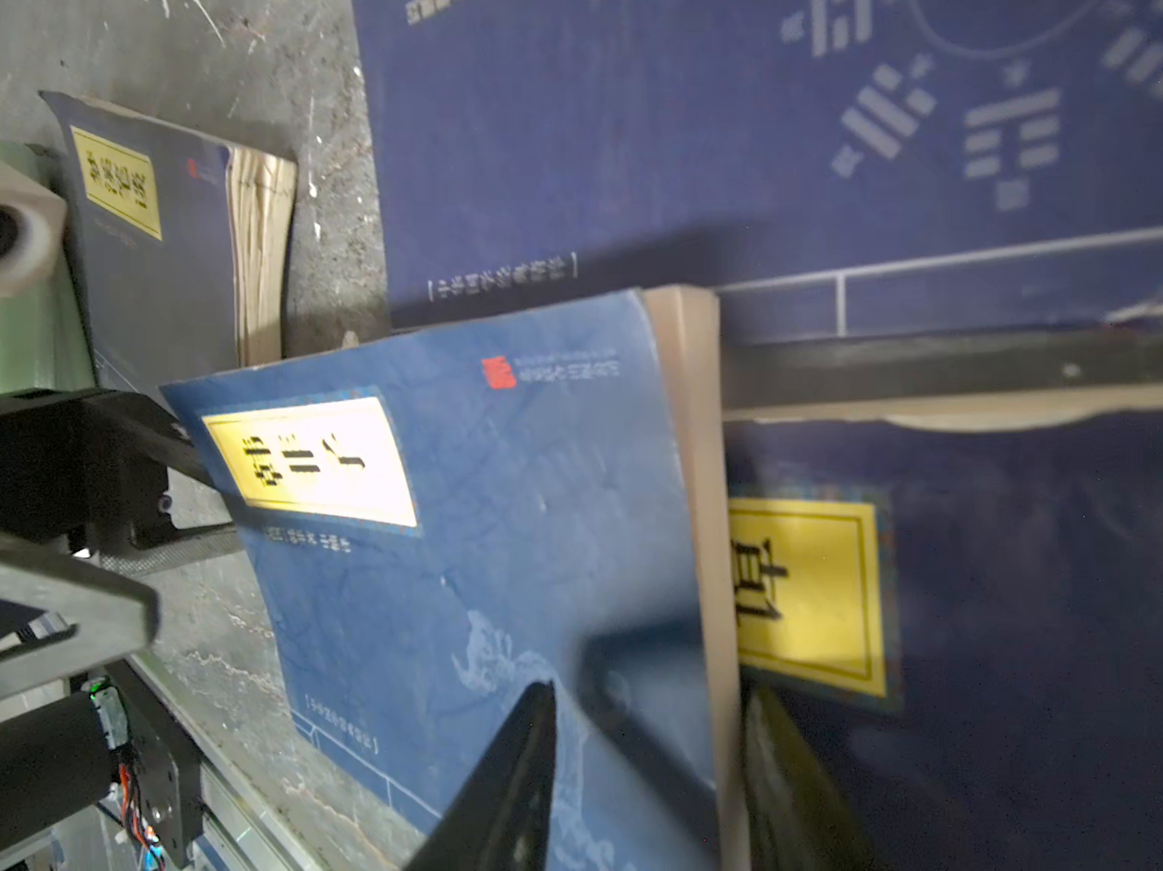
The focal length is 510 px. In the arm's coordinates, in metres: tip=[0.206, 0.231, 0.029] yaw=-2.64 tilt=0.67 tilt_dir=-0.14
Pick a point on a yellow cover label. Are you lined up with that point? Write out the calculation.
Yellow cover label: pixel (311, 456)
Where the gripper would land, going straight down: (641, 708)
Error right in the picture ~ -0.093 m
Error up in the picture ~ 0.037 m
Picture right, in the arm's axes = (cos(yaw), sin(yaw)) = (cos(-2.64), sin(-2.64)) = (-0.877, -0.481)
Picture up, in the arm's axes = (-sin(yaw), cos(yaw)) = (0.481, -0.877)
Move = error right * picture right + error up * picture up = -0.093 * (-0.877, -0.481) + 0.037 * (0.481, -0.877) = (0.099, 0.012) m
Target = tip + move = (0.206, 0.231) + (0.099, 0.012) = (0.305, 0.243) m
Distance to move = sqrt(0.099**2 + 0.012**2) = 0.100 m
Lined up (within 0.02 m)? 0.100 >= 0.02, so no
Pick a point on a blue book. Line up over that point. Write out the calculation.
Blue book: pixel (469, 481)
Where the gripper would land, going straight down: (641, 708)
Error right in the picture ~ -0.036 m
Error up in the picture ~ 0.037 m
Picture right, in the arm's axes = (cos(yaw), sin(yaw)) = (cos(-2.64), sin(-2.64)) = (-0.877, -0.481)
Picture up, in the arm's axes = (-sin(yaw), cos(yaw)) = (0.481, -0.877)
Move = error right * picture right + error up * picture up = -0.036 * (-0.877, -0.481) + 0.037 * (0.481, -0.877) = (0.049, -0.015) m
Target = tip + move = (0.206, 0.231) + (0.049, -0.015) = (0.255, 0.216) m
Distance to move = sqrt(0.049**2 + (-0.015)**2) = 0.051 m
Lined up before moving (within 0.02 m)? 0.051 >= 0.02, so no
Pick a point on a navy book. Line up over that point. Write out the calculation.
Navy book: pixel (891, 145)
Where the gripper would land, going straight down: (641, 708)
Error right in the picture ~ 0.037 m
Error up in the picture ~ 0.089 m
Picture right, in the arm's axes = (cos(yaw), sin(yaw)) = (cos(-2.64), sin(-2.64)) = (-0.877, -0.481)
Picture up, in the arm's axes = (-sin(yaw), cos(yaw)) = (0.481, -0.877)
Move = error right * picture right + error up * picture up = 0.037 * (-0.877, -0.481) + 0.089 * (0.481, -0.877) = (0.010, -0.096) m
Target = tip + move = (0.206, 0.231) + (0.010, -0.096) = (0.216, 0.135) m
Distance to move = sqrt(0.010**2 + (-0.096)**2) = 0.097 m
Lined up before moving (within 0.02 m)? 0.097 >= 0.02, so no
